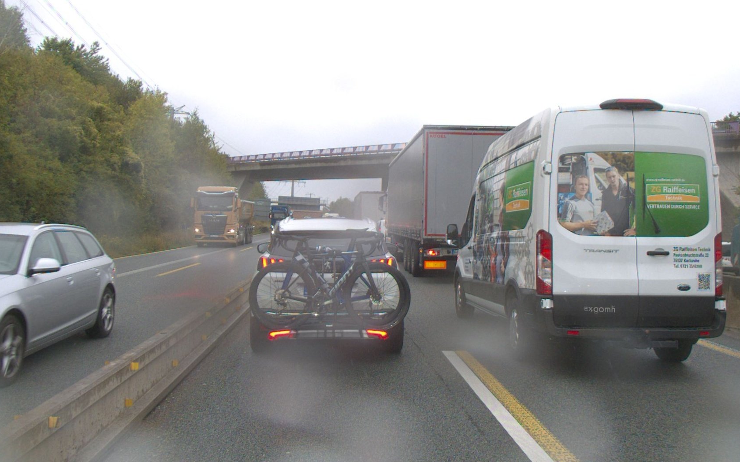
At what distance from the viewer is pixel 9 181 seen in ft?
92.4

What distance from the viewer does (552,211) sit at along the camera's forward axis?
7.18m

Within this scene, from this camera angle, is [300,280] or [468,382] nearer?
[468,382]

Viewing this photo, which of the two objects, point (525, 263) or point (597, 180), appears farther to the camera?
point (525, 263)

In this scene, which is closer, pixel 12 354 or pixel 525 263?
pixel 12 354

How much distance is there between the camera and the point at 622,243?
712 centimetres

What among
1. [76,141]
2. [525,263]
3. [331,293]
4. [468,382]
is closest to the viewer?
[468,382]

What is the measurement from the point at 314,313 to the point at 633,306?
10.4ft

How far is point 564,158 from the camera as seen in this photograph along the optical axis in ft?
23.5

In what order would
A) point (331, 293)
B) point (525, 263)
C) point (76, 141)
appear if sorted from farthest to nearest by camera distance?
point (76, 141)
point (525, 263)
point (331, 293)

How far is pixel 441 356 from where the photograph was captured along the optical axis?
838cm

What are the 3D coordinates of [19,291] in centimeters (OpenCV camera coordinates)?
(-361, 59, 730)

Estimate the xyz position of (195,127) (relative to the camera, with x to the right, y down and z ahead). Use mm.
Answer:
(-16621, -9446, 67742)

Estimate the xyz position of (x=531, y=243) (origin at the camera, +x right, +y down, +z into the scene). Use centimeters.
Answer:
(176, 13, 780)

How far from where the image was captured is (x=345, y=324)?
712 centimetres

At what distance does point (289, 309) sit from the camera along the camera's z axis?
25.2 ft

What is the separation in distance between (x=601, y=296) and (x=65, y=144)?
113 feet

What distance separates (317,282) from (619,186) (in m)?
3.19

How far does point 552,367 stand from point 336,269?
95.0 inches

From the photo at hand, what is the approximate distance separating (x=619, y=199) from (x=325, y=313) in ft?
10.2

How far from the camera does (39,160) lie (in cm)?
3287

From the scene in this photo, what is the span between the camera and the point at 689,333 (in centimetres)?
700

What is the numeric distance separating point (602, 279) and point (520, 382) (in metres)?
1.27
